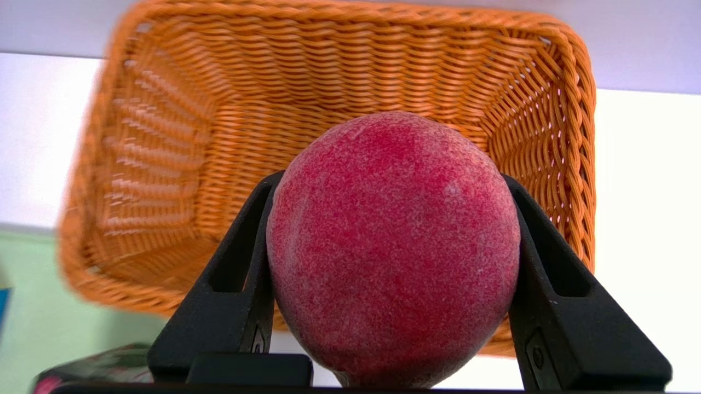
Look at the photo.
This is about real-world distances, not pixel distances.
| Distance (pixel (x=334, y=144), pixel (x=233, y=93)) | 23 centimeters |
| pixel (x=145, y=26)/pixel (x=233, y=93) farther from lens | pixel (x=233, y=93) |
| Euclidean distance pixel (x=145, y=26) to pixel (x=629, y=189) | 37 centimeters |
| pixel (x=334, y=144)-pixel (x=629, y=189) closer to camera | pixel (x=334, y=144) |
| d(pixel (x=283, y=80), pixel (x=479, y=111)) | 15 centimeters |
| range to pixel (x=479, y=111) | 27 centimeters |
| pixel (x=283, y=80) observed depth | 27 centimeters |
